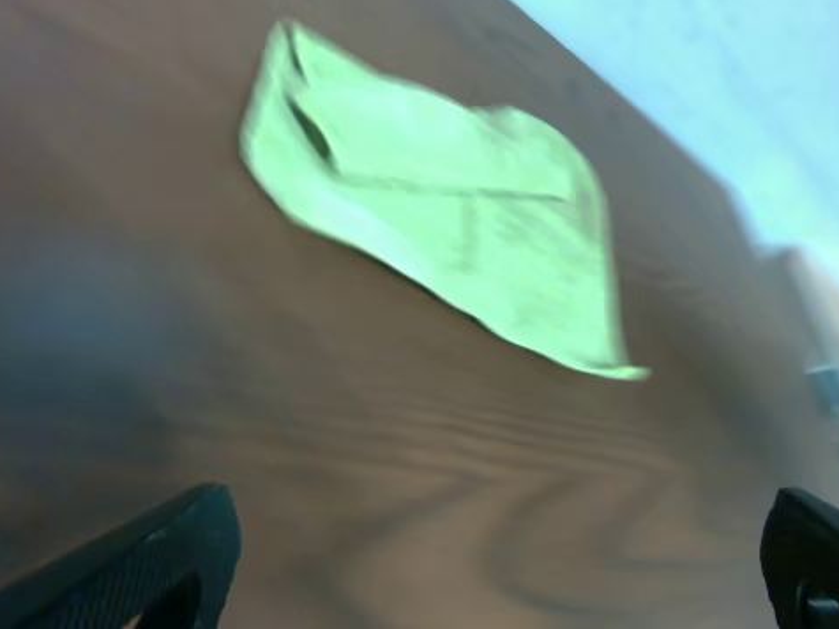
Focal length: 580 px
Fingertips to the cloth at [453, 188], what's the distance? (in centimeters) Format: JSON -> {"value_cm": 30.8}
